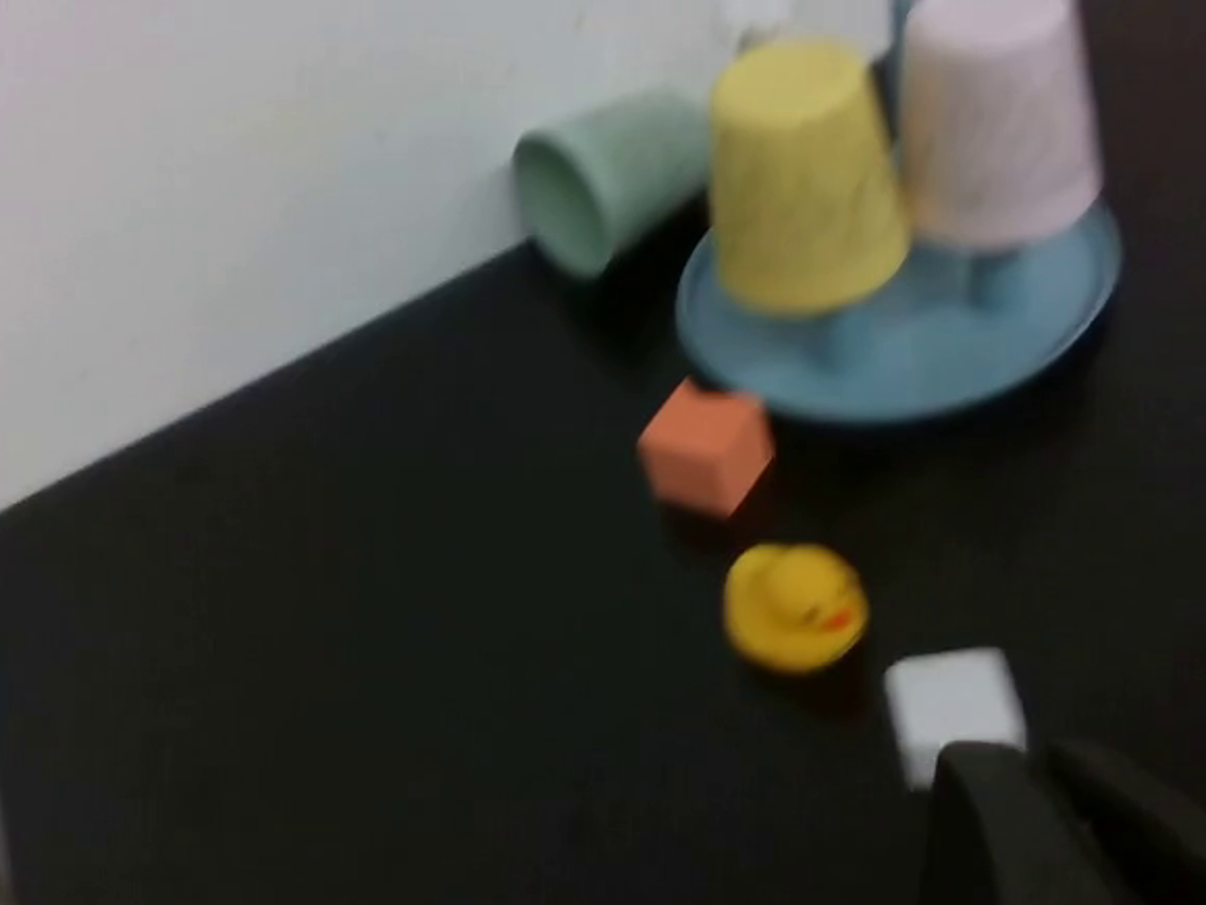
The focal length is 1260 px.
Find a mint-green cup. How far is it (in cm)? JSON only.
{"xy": [608, 175], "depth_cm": 66.1}
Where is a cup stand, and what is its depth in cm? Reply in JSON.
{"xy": [1040, 335], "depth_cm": 56.2}
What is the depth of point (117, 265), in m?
0.639
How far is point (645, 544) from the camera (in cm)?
54.9
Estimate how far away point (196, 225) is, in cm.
64.5
